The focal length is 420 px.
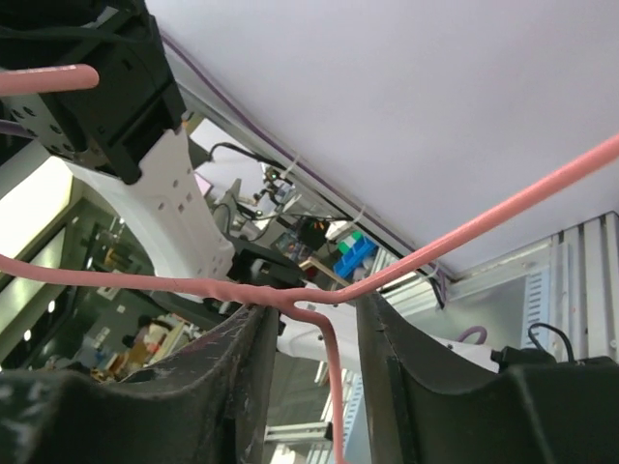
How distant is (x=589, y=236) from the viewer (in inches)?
21.34

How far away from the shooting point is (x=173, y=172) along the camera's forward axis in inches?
11.43

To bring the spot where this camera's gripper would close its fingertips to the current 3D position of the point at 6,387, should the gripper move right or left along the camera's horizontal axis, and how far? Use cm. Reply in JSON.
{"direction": "left", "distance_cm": 2.7}

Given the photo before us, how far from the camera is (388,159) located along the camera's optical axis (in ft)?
2.004

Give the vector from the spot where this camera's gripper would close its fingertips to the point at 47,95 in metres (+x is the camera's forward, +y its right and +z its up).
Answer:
(0.049, -0.124, 0.085)

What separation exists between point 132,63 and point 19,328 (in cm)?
509.6

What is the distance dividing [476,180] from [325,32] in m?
0.285

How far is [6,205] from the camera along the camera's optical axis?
4.137 metres

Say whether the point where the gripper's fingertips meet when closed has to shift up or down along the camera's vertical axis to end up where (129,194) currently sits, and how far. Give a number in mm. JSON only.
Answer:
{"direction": "up", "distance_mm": 45}

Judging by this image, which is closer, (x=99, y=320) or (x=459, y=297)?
(x=459, y=297)

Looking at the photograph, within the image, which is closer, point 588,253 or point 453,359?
point 453,359

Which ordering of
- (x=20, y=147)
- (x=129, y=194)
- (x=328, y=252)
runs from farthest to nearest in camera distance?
(x=20, y=147) → (x=328, y=252) → (x=129, y=194)

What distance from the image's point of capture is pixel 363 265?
110.48 inches

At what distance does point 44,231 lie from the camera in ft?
14.536

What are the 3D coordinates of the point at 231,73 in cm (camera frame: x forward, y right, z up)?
(60.0, -11.0, 22.5)

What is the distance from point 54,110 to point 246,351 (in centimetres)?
17.7

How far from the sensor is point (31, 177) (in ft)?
13.970

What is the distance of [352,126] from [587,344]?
400 millimetres

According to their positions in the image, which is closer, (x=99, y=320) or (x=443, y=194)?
(x=443, y=194)

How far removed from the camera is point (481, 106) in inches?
19.59

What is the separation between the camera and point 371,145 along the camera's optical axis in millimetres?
602

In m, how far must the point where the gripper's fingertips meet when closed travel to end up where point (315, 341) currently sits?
0.242

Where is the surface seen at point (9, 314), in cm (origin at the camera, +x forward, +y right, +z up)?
(431.4, -301.8, -83.4)

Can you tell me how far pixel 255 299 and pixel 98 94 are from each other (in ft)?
0.489

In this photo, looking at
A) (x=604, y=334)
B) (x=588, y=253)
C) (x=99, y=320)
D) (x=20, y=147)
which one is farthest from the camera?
(x=99, y=320)

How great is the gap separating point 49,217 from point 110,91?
194.94 inches

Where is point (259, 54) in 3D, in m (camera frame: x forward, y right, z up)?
(0.559, -0.065, 0.236)
